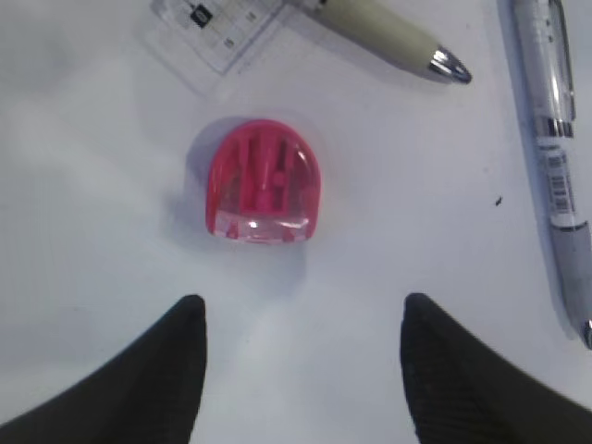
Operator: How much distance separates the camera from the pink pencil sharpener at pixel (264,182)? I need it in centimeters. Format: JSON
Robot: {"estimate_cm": 14.3}
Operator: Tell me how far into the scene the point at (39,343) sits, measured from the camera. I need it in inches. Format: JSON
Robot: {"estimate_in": 6.6}
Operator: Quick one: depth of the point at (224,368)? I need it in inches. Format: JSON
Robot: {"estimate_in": 7.0}
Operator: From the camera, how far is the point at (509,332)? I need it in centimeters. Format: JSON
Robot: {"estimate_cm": 18.4}
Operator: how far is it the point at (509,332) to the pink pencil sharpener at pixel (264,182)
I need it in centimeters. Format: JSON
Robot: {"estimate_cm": 11.9}
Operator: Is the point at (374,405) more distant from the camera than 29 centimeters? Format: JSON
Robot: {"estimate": false}
